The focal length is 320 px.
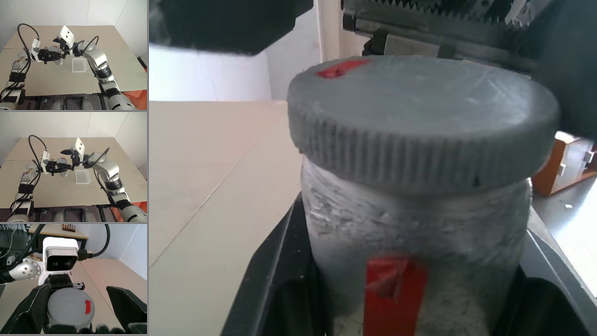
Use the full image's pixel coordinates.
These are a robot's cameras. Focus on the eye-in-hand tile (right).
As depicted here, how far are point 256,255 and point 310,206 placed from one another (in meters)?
0.016

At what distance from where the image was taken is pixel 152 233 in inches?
13.17

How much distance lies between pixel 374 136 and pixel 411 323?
37 mm

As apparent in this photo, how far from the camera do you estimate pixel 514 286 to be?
6.4 centimetres

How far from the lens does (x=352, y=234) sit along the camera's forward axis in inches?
2.24

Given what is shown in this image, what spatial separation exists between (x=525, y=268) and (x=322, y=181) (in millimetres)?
44

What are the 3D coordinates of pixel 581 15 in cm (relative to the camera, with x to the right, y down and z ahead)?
(4.7, -3.4, 7.2)

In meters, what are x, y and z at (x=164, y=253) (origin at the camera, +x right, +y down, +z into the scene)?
(-0.212, 0.087, 0.308)

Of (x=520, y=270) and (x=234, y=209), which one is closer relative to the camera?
(x=520, y=270)

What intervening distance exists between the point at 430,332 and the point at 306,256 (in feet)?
0.095

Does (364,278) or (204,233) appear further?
(204,233)

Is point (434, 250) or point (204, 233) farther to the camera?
point (204, 233)

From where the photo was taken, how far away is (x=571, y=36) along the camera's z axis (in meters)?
0.074

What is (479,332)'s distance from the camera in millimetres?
66

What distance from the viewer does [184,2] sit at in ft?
0.207

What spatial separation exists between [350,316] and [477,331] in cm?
2.7

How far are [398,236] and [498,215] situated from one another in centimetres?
1.8

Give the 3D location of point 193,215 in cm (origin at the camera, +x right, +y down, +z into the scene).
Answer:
(-21.2, 5.5, 36.2)

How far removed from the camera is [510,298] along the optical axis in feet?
0.214

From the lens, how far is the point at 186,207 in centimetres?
37.4

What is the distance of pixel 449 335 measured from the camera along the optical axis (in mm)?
63
